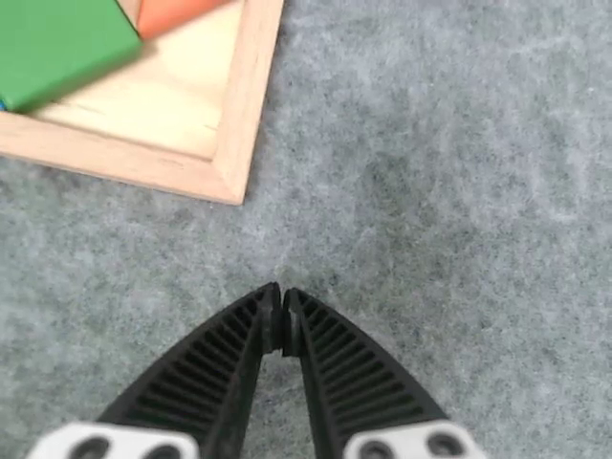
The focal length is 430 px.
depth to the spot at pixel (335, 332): 4.3 inches.
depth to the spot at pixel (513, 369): 6.6 inches.
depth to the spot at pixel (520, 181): 6.6 inches.
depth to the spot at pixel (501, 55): 6.5 inches.
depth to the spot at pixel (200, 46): 5.0 inches.
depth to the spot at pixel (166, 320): 5.0 inches.
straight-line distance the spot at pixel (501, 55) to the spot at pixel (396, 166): 2.5 inches.
